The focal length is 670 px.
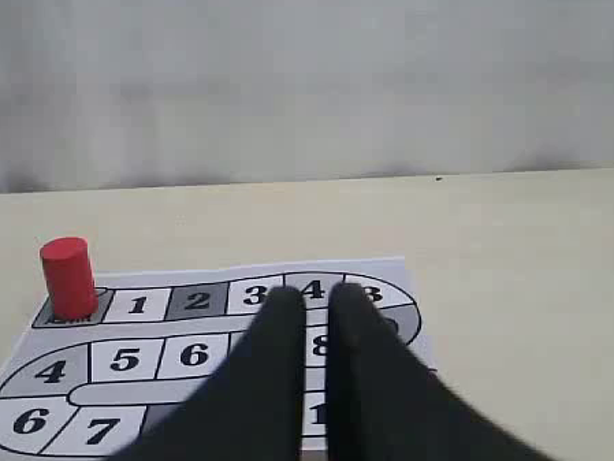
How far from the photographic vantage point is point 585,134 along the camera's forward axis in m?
0.72

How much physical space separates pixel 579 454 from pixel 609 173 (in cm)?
41.9

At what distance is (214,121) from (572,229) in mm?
365

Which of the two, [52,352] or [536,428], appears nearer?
[536,428]

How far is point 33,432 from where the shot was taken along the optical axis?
0.42m

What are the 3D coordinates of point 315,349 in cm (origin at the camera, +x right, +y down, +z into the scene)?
(0.6, 8.2, 47.8)

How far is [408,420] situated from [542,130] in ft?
2.28

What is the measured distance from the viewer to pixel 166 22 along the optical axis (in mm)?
645

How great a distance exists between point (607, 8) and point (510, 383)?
40.8 cm

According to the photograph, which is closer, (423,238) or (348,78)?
(423,238)

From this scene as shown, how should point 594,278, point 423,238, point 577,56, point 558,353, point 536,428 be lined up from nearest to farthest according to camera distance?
point 536,428, point 558,353, point 594,278, point 423,238, point 577,56

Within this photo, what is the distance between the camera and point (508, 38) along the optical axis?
0.66 meters

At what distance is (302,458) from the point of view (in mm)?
391

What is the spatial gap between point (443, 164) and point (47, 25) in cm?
43.2

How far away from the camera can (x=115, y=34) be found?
0.65m

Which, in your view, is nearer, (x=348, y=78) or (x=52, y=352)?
(x=52, y=352)

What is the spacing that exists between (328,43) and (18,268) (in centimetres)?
35.8

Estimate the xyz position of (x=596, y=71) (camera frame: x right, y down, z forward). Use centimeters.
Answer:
(29.3, -16.1, 68.3)

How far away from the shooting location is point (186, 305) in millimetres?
533

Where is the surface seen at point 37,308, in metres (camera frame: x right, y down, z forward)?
(-0.212, 0.061, 0.537)

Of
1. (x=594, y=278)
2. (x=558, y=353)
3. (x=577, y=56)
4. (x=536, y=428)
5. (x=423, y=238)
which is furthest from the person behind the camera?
(x=577, y=56)

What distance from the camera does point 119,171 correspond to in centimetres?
73.0

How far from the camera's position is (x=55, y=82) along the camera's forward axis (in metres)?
0.68
